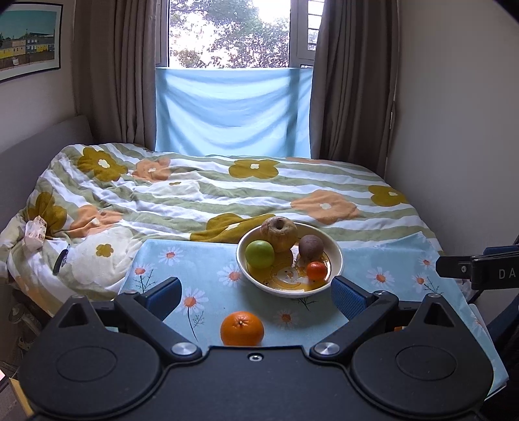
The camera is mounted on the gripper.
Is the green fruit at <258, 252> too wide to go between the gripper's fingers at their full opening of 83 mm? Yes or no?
No.
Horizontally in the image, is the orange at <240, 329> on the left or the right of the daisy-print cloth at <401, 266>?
Left.
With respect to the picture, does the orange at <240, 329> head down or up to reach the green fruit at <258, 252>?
Up.
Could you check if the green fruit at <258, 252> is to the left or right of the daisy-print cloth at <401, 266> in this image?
Left.
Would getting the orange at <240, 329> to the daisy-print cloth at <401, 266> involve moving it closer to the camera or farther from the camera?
Farther.
